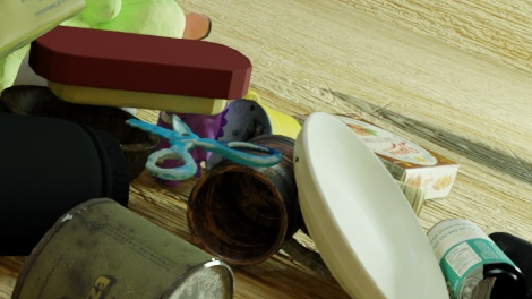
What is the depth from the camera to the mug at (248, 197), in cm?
76.9
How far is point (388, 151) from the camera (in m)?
1.08
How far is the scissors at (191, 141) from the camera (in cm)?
74.2
